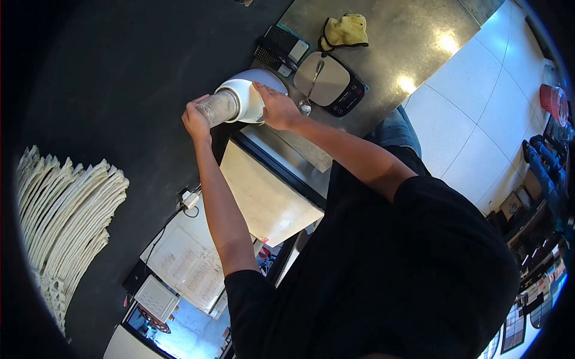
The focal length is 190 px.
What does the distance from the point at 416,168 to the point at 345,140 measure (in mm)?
207

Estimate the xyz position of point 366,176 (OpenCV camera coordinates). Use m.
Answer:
(0.125, -0.007, 0.327)

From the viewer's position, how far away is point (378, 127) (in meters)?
0.566

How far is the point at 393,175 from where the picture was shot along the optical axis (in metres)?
0.279

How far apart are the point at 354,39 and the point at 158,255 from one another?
1.219m

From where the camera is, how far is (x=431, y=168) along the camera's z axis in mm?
1187

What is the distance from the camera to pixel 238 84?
0.435 metres

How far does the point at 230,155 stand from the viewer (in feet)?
2.384

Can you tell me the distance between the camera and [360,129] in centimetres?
55.6

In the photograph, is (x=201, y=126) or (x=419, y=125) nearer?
(x=201, y=126)

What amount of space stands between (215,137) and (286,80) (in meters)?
0.476

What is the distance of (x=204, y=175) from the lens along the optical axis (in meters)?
0.358

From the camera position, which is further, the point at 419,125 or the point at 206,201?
the point at 419,125

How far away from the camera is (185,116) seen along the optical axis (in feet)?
1.177

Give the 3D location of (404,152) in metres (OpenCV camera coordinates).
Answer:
(0.269, -0.073, 0.414)

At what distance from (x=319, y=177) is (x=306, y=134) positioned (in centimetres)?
42.8

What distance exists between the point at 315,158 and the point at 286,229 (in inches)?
16.48

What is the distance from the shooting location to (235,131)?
708mm

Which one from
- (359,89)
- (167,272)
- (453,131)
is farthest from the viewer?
(453,131)

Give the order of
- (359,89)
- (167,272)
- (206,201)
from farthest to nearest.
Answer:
(167,272) → (359,89) → (206,201)

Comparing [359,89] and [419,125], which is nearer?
[359,89]

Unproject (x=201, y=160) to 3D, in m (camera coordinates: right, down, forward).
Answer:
(-0.216, -0.045, 0.363)

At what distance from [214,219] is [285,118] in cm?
26.5
